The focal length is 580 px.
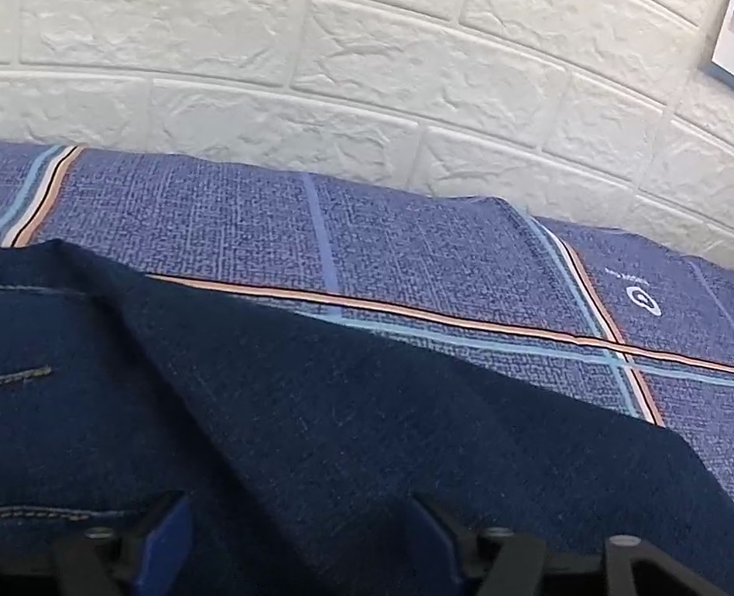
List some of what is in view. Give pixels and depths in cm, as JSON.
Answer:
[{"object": "white brick-pattern wall", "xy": [238, 11], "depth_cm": 36.0}, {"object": "blue plaid bed sheet", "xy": [276, 220], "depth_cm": 31.7}]

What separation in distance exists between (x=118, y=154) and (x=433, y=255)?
0.686 ft

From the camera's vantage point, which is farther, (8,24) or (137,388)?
(8,24)

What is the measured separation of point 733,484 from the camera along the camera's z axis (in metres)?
0.233

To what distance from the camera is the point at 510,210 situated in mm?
406

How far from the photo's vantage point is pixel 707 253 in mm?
527

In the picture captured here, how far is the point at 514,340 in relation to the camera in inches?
10.82

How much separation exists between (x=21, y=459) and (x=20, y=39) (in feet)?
1.136

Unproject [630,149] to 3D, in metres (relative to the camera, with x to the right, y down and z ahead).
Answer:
(0.234, -0.135, 0.455)

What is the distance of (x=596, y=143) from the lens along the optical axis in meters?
0.450

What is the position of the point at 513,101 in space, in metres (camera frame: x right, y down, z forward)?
(0.118, -0.157, 0.424)

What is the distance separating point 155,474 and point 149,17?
1.106 ft

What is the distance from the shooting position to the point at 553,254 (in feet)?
1.194

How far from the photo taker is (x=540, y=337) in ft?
0.928

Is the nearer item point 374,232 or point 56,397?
point 56,397

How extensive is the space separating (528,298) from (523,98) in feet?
0.645

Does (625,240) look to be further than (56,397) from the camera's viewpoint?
Yes

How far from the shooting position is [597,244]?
0.404m
